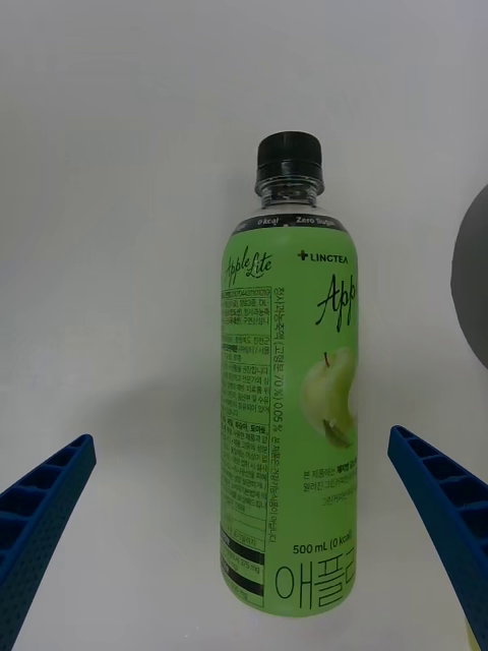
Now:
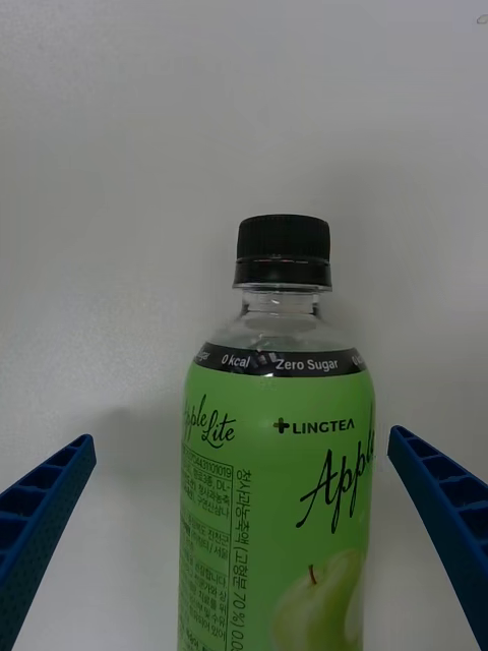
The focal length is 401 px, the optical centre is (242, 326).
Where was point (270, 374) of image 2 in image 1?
[293, 225]
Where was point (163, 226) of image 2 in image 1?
[191, 157]
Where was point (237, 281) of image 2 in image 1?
[260, 179]
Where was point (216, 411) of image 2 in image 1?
[257, 253]
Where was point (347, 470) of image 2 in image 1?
[344, 291]
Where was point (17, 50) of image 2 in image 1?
[80, 20]
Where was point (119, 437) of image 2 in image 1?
[160, 319]
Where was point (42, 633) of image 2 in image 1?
[100, 481]
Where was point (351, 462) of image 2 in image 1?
[347, 286]
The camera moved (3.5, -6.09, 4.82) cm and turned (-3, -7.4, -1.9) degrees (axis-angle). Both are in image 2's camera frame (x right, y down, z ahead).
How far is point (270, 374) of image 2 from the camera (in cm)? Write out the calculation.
Same point in image 1: (293, 225)
Lens distortion: small
Corrected for the turn = (293, 225) rotated by (3, 7.4, 1.9) degrees = (352, 202)
Shift in y = 202 - 374 = -172 px
Pixels from centre = 202 - 326 = -124 px
Depth = (focal length * move down - pixels from centre * move ahead) / shift = (401 * (-6.09) - (-124) * 4.82) / (-172) = (-2442.09 - (-597.68)) / (-172) = -1844.41 / (-172) = 10.7 cm
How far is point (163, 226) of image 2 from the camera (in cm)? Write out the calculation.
Same point in image 1: (191, 157)
Lens distortion: small
Corrected for the turn = (191, 157) rotated by (3, 7.4, 1.9) degrees = (249, 132)
Shift in y = 132 - 226 = -94 px
Pixels from centre = 132 - 326 = -194 px
Depth = (focal length * move down - pixels from centre * move ahead) / shift = (401 * (-6.09) - (-194) * 4.82) / (-94) = (-2442.09 - (-935.08)) / (-94) = -1507.01 / (-94) = 16.0 cm
